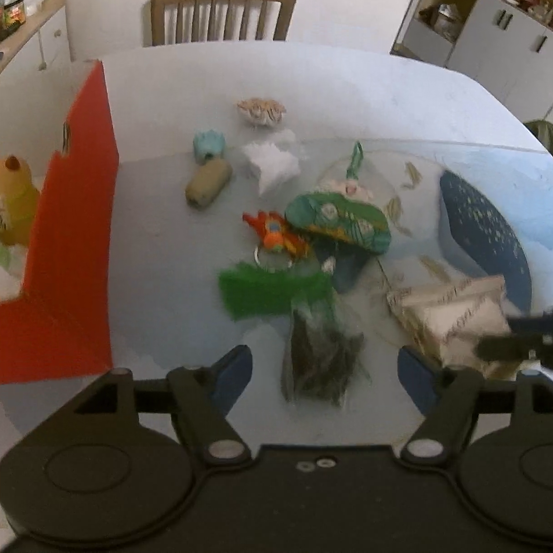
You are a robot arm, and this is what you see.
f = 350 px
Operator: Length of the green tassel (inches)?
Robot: Probably 3.0 inches.
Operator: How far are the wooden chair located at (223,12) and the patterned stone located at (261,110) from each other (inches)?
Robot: About 30.6 inches apart.
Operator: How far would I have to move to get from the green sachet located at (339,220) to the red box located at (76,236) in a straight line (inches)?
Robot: I'd say 6.7 inches.
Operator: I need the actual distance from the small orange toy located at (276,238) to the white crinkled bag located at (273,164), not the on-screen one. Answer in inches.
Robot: Roughly 3.1 inches.
